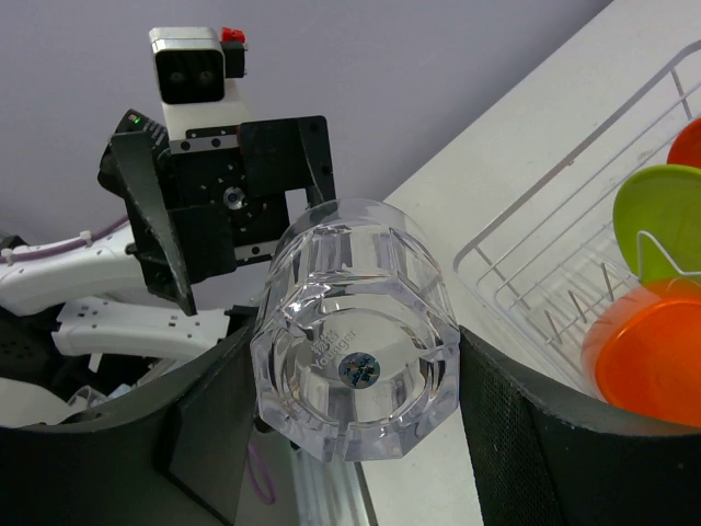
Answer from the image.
How much more depth does the point at 478,72 have than the point at 322,409? I need it in meters. Answer in a sentence.
The extra depth of the point at 478,72 over the point at 322,409 is 0.594 m.
Is the point at 417,132 at a shallower depth than the point at 648,388?
no
Give the depth of the point at 292,79 relative to the camera. I need it in meters. Answer in a sentence.
The point at 292,79 lies at roughly 0.663 m from the camera.
How far apart are the point at 292,79 and the point at 322,409 in real space, point to point? I need it in meters. Answer in a sentence.
Measured in 3D, the distance from the point at 292,79 to the point at 322,409 is 0.634 m.
The point at 6,214 or the point at 216,478, which one's closer? Answer in a sentence.
Looking at the point at 216,478 and the point at 6,214, what sits nearer the lens is the point at 216,478.
